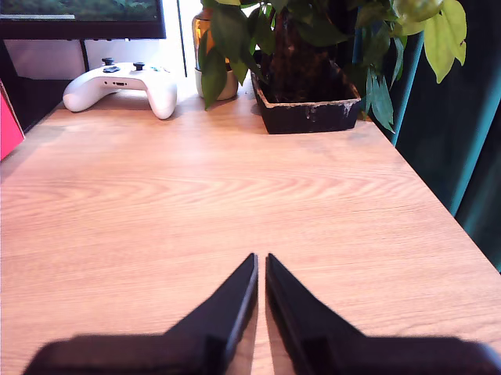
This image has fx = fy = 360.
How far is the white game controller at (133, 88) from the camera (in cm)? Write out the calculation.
Real span ≈ 15.4 cm
Edges: (69, 82), (176, 92)
Span in the image = √((176 − 69)² + (92 − 82)²) = 107 px
Depth = focal length × real span / span in the image = 360 × 15.4 / 107 = 51.8 cm
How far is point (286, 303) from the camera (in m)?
0.092
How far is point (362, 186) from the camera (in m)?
0.364
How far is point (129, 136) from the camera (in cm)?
44.9
